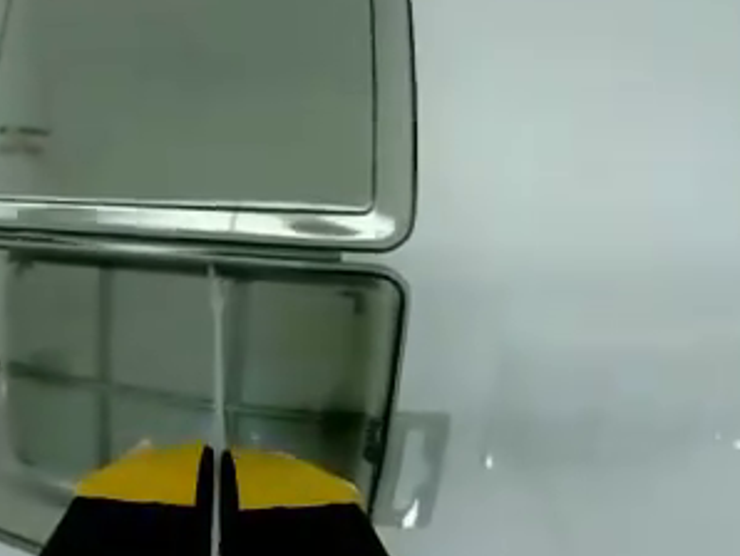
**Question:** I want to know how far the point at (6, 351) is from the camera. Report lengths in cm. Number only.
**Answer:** 18.3

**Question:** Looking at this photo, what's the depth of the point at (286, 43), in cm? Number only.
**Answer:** 15.1

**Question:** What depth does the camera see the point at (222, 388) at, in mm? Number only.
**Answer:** 184

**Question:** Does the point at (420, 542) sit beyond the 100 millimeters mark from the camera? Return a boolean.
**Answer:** True

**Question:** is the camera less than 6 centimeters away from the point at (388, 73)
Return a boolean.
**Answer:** False

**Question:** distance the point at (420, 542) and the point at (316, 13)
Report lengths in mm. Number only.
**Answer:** 196

